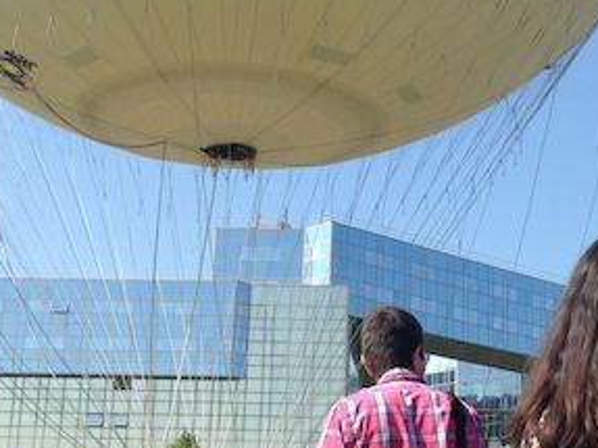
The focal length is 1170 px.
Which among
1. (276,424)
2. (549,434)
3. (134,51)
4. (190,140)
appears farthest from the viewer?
(276,424)

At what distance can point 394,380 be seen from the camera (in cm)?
416

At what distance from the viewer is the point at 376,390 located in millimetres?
3971

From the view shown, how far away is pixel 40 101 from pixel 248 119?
246 centimetres

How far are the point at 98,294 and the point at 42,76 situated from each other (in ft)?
220

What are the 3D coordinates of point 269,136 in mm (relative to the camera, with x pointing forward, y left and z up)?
(13841, 340, 1030)

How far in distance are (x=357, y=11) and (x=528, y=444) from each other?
889cm

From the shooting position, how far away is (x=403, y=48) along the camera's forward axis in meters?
11.7

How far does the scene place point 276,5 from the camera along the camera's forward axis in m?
11.0

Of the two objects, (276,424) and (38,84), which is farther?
(276,424)

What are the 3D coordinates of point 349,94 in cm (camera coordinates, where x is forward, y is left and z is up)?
(1268, -54, 140)

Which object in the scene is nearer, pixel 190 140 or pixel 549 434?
pixel 549 434

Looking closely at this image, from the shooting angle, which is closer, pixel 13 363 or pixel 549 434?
pixel 549 434

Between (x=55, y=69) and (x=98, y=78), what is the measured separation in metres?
0.46

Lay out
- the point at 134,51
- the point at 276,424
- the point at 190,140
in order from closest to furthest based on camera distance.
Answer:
1. the point at 134,51
2. the point at 190,140
3. the point at 276,424

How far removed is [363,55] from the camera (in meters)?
11.7

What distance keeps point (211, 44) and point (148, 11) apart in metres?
0.80

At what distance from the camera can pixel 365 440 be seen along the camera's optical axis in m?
3.95

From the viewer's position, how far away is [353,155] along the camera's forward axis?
1502cm

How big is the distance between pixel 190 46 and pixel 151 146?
332 centimetres

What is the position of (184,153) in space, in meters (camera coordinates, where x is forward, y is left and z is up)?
(14.80, 1.44, 0.89)

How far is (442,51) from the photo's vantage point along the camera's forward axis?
39.2 ft

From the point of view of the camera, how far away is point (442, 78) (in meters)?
12.6
